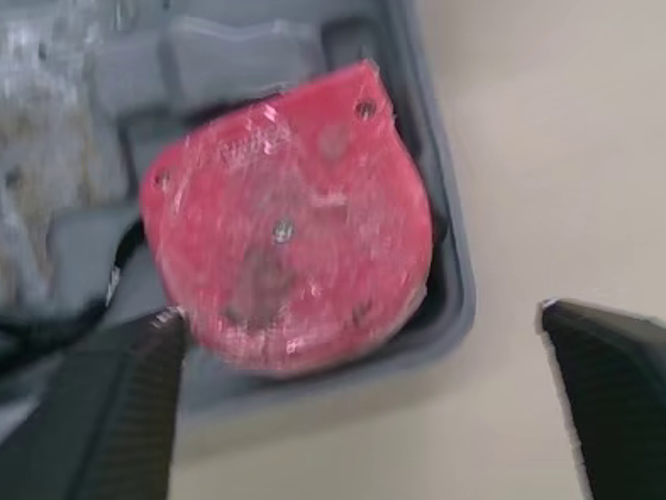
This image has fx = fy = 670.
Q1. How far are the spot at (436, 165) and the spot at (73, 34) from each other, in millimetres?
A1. 90 millimetres

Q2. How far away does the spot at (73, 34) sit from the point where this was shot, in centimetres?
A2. 15.4 centimetres

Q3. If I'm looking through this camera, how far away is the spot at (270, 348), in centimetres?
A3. 13.8 centimetres

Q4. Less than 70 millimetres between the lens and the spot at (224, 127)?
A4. no

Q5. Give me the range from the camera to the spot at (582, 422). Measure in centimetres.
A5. 9.2 centimetres

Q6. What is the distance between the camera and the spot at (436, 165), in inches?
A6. 5.9 inches

